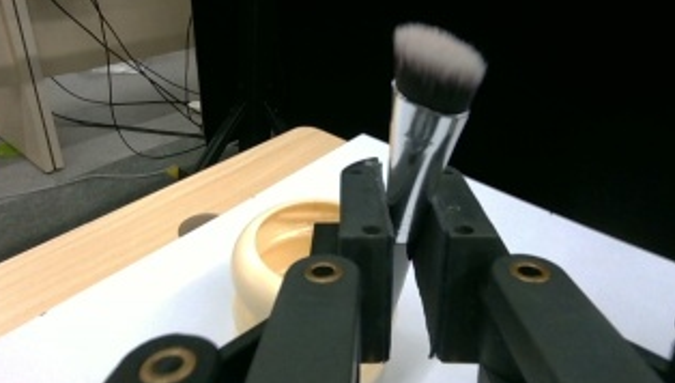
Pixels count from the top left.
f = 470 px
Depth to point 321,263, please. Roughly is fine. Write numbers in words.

Seven centimetres.

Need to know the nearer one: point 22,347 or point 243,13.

Point 22,347.

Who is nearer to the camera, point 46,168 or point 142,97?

Point 46,168.

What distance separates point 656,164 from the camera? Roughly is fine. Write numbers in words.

Eighty centimetres.

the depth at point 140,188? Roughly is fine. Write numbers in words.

One hundred fifty-six centimetres.

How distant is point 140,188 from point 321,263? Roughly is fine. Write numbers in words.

One hundred sixty-one centimetres.

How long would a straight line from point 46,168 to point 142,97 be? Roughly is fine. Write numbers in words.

Sixty-one centimetres.

